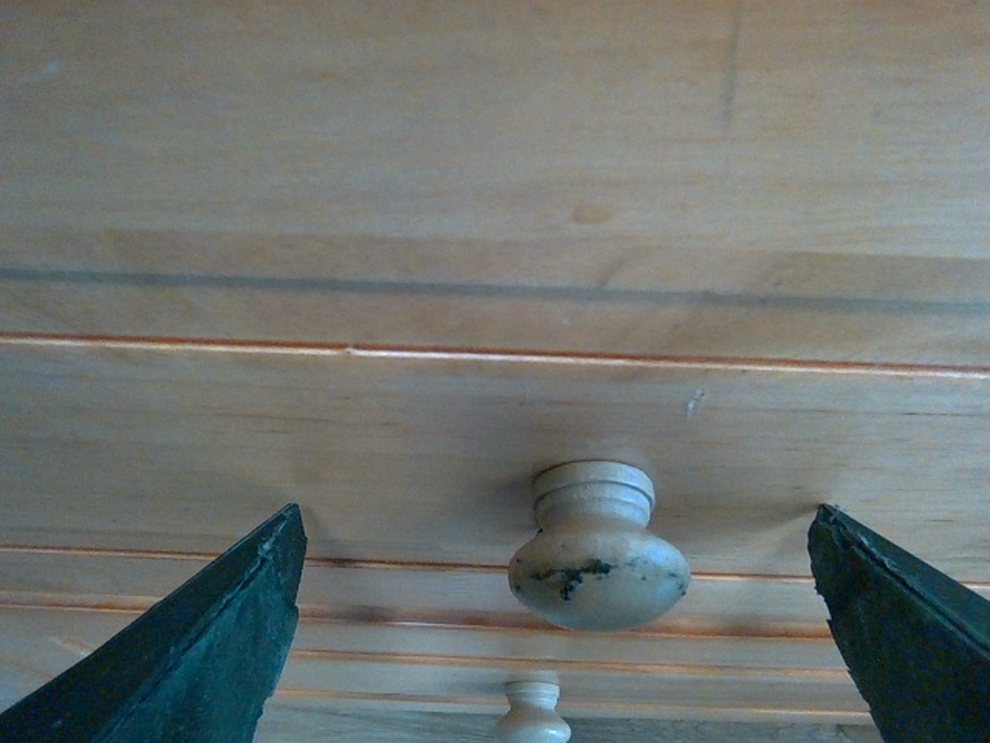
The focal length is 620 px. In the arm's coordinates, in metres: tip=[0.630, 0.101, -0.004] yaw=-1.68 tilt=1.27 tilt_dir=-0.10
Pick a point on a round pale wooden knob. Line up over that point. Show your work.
Round pale wooden knob: at (531, 720)
Going straight down, the gripper lands at: (544, 517)
Gap right in the image ≈ 0.002 m
Gap up in the image ≈ 0.004 m
Image right, in the arm's axes = (cos(yaw), sin(yaw)) = (cos(-1.68), sin(-1.68)) = (-0.109, -0.994)
Image up, in the arm's axes = (-sin(yaw), cos(yaw)) = (0.994, -0.109)
Move = gap right × image right + gap up × image up = 0.002 × (-0.109, -0.994) + 0.004 × (0.994, -0.109) = (0.004, -0.002) m
New position = tip + move = (0.630, 0.101) + (0.004, -0.002) = (0.634, 0.099) m
Length of the move = √(0.004² + (-0.002)²) = 0.004 m
Lined up before moving (within 0.02 m)? 0.004 < 0.02, so yes
